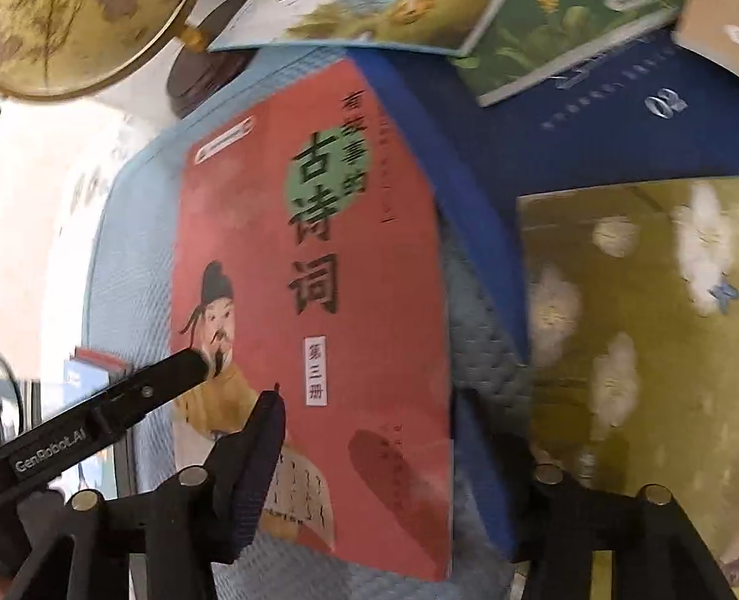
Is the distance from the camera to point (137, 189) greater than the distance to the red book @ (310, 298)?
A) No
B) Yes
B
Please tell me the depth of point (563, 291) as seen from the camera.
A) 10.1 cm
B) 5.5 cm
A
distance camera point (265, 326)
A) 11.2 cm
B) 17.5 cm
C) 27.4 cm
B
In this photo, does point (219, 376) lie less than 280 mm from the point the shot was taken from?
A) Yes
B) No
A
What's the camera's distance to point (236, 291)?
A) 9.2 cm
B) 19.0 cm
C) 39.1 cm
B
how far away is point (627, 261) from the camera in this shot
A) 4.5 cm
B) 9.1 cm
B
